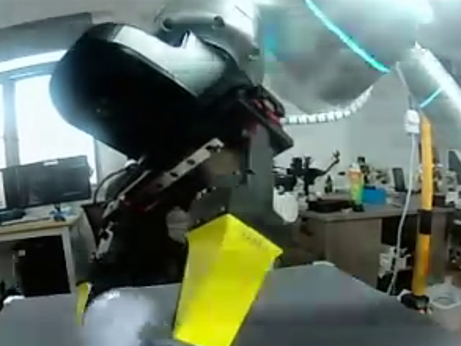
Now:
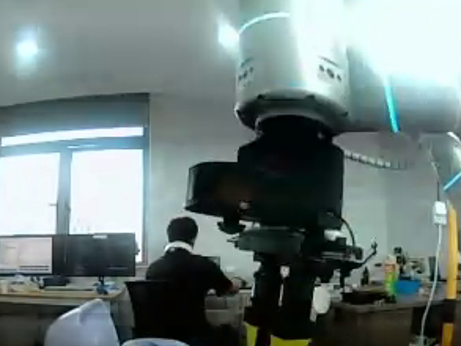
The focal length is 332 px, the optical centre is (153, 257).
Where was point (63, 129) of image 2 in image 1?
[3, 60]
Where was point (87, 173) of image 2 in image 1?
[32, 101]
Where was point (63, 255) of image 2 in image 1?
[16, 188]
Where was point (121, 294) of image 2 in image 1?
[80, 219]
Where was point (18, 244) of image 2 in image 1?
out of view
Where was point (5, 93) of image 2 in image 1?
out of view
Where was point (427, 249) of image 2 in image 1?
[391, 160]
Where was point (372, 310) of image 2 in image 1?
[339, 219]
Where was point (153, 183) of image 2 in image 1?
hidden
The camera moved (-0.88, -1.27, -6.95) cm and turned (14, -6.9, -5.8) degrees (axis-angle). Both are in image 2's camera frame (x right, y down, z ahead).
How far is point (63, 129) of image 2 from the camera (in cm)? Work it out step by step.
In image 1: (3, 60)
Lens distortion: too large to triangulate
Depth ≈ 300.8 cm
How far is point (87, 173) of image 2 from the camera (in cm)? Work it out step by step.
In image 1: (32, 101)
Lens distortion: too large to triangulate
Depth ≈ 309.0 cm
